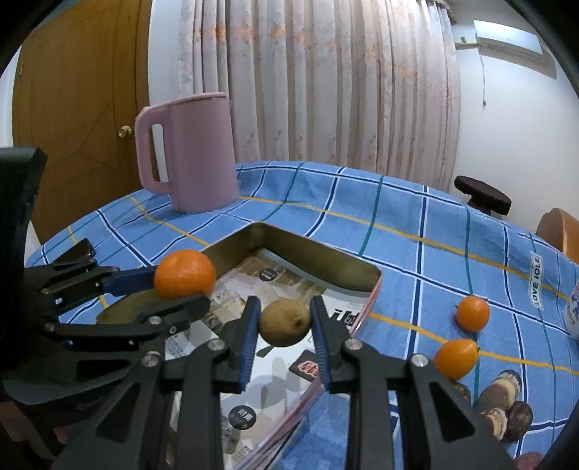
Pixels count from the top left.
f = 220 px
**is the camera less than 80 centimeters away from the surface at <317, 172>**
yes

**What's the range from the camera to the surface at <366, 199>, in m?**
0.329 meters

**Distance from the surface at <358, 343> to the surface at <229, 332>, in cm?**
5.2 centimeters

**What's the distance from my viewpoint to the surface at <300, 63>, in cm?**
83.1 centimeters

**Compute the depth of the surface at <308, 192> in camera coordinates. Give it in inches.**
14.8 inches

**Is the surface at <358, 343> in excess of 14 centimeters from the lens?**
no

